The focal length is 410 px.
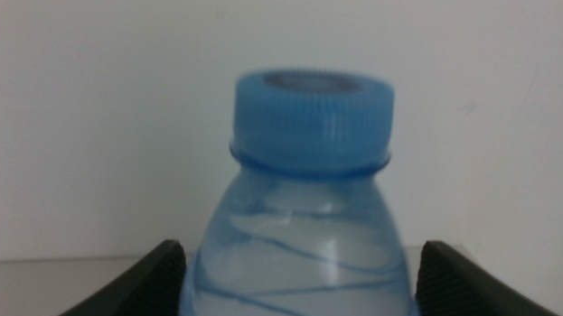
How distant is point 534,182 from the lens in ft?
0.965

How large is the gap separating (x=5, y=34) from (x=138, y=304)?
0.655 feet

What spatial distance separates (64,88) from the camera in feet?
0.766

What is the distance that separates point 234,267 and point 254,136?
86mm

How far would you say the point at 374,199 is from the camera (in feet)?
0.934

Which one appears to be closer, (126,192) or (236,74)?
(236,74)

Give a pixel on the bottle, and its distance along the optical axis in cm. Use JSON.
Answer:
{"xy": [304, 259], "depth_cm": 27.4}

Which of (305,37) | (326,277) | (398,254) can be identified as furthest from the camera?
(398,254)

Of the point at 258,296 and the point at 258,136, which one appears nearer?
the point at 258,296

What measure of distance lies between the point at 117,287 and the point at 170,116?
174 mm

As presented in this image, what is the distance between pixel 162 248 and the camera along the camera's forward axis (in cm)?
10.9

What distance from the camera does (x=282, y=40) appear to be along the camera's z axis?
0.763 ft

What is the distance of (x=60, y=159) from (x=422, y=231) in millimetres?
250

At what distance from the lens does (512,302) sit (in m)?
0.082

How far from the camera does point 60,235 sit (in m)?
0.276

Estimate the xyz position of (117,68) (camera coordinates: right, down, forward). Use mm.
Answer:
(-93, -51, 232)

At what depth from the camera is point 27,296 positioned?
0.768 feet

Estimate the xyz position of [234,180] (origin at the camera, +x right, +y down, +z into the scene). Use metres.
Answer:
(-0.032, 0.015, 0.280)
